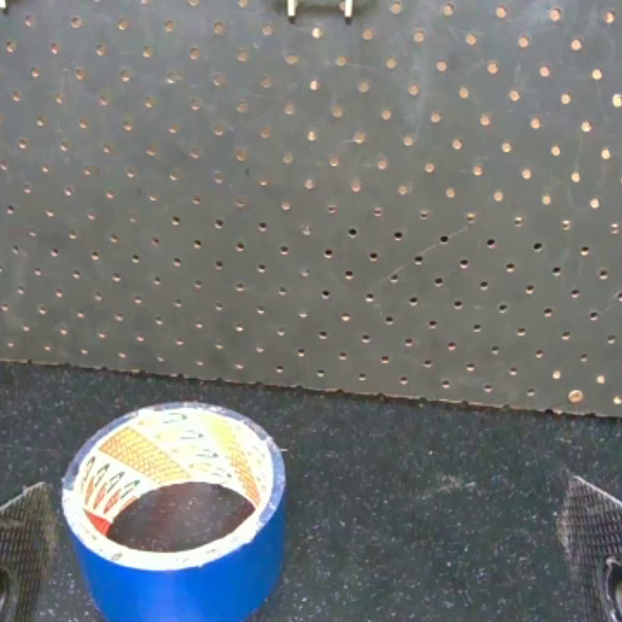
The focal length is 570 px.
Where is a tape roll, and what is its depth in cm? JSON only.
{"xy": [175, 446], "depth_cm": 27.8}
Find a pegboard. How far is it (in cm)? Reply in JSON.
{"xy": [474, 201], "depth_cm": 30.2}
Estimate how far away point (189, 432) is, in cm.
27.4
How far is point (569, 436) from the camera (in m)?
0.328
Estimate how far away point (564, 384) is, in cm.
33.5
